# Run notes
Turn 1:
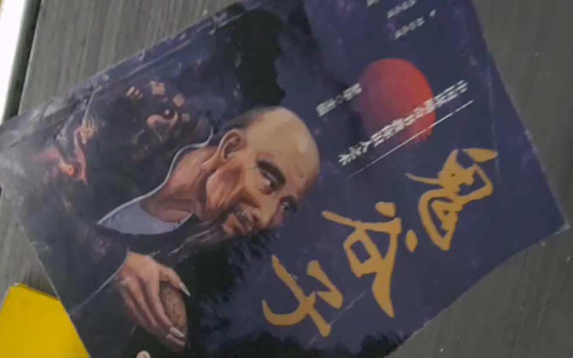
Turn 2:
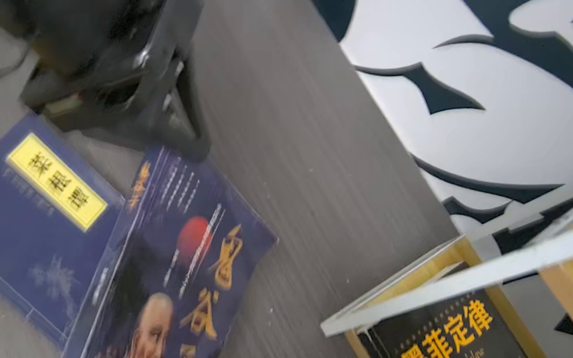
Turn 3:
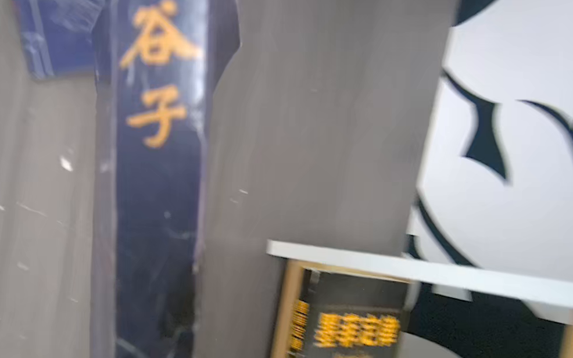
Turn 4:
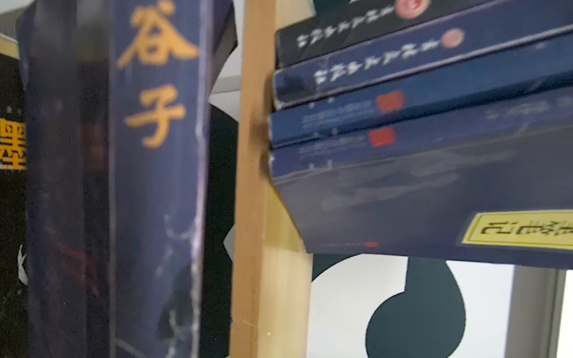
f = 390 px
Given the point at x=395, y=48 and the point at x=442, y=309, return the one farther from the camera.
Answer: the point at x=442, y=309
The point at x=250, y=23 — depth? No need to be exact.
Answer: 145 mm
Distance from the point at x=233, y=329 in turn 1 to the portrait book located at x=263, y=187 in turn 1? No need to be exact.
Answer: 54 mm
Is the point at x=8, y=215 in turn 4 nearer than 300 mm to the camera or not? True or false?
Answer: true
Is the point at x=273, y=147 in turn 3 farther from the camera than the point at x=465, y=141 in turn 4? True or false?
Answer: true
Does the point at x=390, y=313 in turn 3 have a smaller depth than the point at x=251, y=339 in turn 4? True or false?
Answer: false
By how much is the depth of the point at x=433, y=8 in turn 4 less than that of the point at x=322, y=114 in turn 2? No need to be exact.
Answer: 420 mm
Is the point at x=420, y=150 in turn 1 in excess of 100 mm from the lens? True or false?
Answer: true
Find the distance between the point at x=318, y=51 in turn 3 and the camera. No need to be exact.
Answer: 405 mm
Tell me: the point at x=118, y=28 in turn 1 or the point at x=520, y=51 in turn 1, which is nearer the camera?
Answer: the point at x=118, y=28 in turn 1
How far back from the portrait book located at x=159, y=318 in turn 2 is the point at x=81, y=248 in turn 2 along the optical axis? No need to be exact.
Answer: 59 mm
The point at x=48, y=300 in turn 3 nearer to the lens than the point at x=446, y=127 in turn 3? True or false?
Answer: true
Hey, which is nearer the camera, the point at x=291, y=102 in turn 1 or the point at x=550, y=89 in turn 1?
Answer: the point at x=291, y=102 in turn 1
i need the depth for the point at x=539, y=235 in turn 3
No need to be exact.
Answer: 529 mm
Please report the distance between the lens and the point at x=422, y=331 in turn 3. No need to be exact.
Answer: 560 mm
